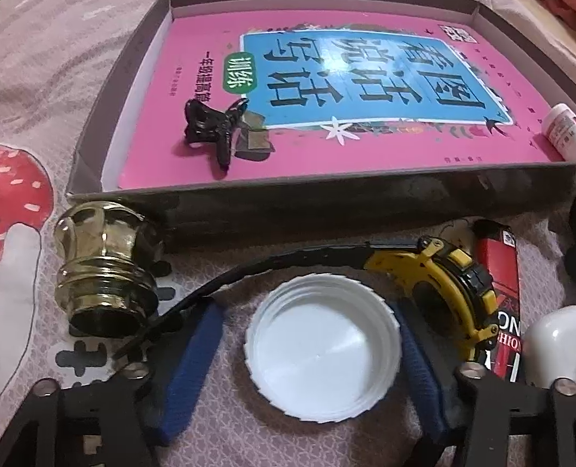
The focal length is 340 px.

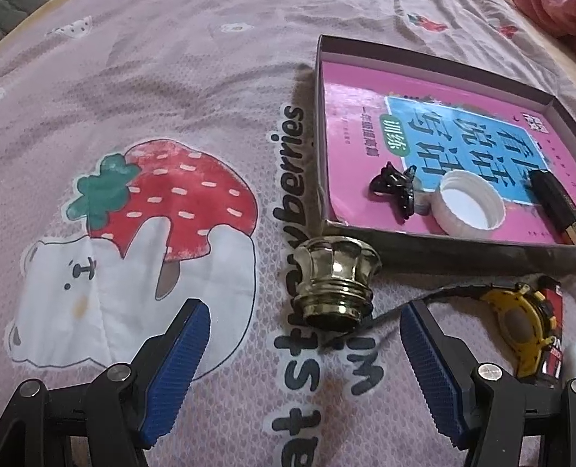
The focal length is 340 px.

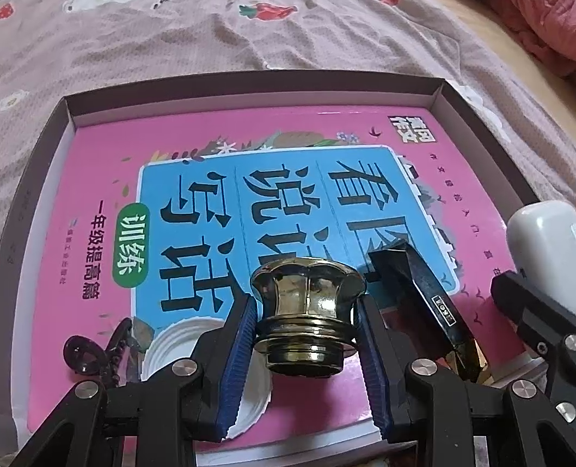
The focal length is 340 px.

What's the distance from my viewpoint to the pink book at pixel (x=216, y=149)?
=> about 20.5 cm
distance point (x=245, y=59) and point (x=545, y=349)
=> about 30.4 cm
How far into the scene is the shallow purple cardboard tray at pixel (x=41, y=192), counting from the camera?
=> about 16.0 cm
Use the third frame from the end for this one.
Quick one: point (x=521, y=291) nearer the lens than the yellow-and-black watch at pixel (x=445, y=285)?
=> no
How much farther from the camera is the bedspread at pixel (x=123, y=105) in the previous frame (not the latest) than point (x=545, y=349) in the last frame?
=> 15.2 cm
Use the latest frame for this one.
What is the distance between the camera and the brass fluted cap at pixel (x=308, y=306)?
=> about 10.7 cm
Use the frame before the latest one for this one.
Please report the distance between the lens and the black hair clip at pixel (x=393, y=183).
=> about 19.4 cm
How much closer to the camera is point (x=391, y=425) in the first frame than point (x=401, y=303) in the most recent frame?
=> 5.0 cm
